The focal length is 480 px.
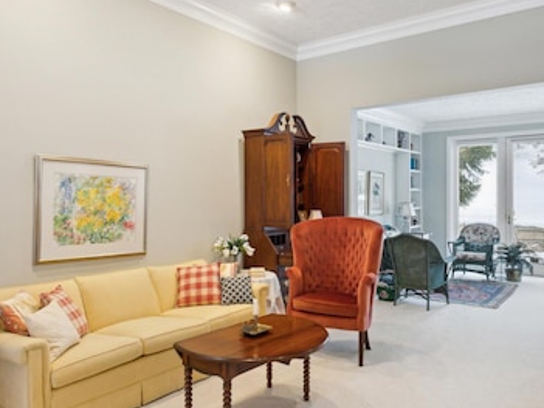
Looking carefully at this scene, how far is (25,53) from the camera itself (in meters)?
3.42

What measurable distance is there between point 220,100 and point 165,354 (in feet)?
9.14

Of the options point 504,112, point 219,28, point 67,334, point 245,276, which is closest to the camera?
point 67,334

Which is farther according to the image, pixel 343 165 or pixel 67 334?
pixel 343 165

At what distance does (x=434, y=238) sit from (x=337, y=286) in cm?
581

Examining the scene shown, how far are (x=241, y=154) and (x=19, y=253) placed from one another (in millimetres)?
2574

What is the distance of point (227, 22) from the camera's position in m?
5.05

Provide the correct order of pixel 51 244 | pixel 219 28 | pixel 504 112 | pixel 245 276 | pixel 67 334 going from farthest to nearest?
1. pixel 504 112
2. pixel 219 28
3. pixel 245 276
4. pixel 51 244
5. pixel 67 334

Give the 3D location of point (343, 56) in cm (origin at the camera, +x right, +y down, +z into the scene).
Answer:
(87, -179, 576)

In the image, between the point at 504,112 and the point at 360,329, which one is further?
the point at 504,112

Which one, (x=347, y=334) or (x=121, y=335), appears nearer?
(x=121, y=335)

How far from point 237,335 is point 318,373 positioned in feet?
3.43

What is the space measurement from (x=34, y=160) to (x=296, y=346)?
2317mm

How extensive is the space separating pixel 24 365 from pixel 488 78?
15.3ft

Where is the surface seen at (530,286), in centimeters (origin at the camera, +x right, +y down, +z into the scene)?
(404, 128, 745)

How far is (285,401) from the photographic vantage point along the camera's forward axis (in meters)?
3.17

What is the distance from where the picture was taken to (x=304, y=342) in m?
2.83

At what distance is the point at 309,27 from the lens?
5.37 metres

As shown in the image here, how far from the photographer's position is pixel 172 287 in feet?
13.3

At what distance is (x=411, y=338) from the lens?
15.1 ft

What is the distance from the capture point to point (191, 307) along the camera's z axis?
3.99 meters

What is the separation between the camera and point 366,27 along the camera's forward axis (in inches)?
211

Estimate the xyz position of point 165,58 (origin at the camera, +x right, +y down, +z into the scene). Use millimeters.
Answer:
(-1001, -1366, 4434)
